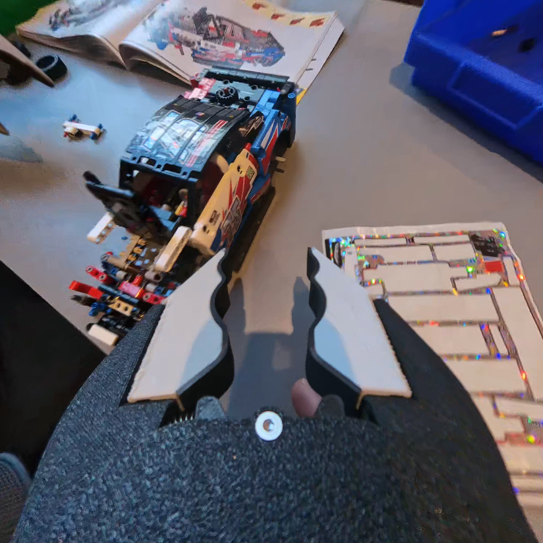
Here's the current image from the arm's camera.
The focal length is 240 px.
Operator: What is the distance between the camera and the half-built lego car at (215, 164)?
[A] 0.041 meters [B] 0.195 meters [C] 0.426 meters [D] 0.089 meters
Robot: B
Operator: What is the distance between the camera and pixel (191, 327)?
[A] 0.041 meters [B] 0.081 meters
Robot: B
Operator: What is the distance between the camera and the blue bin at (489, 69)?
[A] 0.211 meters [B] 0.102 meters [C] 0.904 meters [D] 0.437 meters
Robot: A
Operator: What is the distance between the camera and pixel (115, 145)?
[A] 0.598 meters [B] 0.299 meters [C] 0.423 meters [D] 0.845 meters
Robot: B
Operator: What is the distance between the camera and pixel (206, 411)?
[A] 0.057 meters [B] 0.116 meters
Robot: A
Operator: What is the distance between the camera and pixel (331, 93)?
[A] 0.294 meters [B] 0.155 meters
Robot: A
